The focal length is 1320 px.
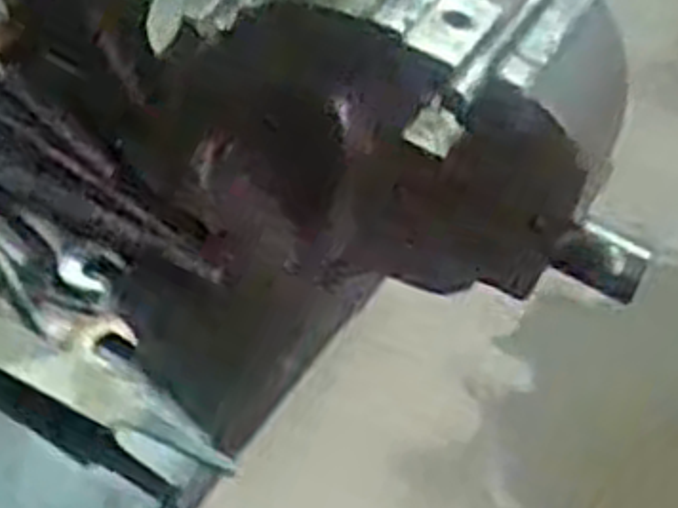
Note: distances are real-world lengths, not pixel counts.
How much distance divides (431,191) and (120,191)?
0.16 meters

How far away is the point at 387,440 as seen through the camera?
1.35m

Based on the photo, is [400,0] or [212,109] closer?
[400,0]

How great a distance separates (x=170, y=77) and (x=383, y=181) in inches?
4.66

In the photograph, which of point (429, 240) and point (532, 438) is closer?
point (429, 240)

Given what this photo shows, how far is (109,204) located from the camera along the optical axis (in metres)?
0.69

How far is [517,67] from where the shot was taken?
0.59m

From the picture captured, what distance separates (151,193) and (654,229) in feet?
5.40

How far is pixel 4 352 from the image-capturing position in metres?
0.59

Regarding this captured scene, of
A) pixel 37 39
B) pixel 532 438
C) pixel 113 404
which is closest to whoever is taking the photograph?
pixel 113 404

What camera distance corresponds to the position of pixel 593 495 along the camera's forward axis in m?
1.38

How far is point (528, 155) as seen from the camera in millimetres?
648

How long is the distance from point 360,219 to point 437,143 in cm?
6.3

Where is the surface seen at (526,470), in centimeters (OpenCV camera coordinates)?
(18.1, 21.5, 137.7)

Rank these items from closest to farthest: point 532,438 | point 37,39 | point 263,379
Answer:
point 263,379
point 37,39
point 532,438

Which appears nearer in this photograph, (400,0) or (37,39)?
(400,0)

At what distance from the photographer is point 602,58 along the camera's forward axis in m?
0.62

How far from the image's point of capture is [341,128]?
25.73 inches

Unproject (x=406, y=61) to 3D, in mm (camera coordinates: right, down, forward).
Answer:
(29, -85, 598)

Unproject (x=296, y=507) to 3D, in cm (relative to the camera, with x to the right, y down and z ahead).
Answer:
(-4.3, 24.2, 128.4)

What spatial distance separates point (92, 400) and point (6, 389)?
39 millimetres

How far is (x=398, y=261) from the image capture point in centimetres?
69.5

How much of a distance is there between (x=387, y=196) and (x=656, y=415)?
0.81 meters
